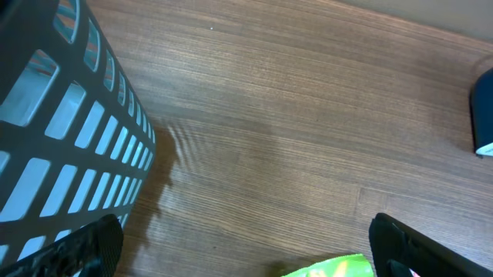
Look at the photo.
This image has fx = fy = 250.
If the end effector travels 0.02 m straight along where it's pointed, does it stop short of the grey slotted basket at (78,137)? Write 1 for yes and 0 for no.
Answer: 1
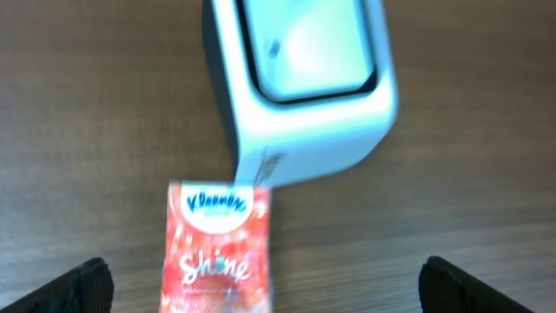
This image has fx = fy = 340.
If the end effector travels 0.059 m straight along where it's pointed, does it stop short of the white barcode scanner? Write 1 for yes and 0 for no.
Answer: 1
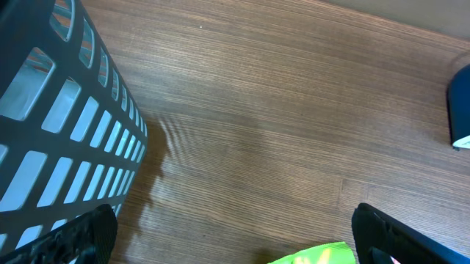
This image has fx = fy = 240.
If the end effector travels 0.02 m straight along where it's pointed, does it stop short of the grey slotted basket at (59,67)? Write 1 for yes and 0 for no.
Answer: 1
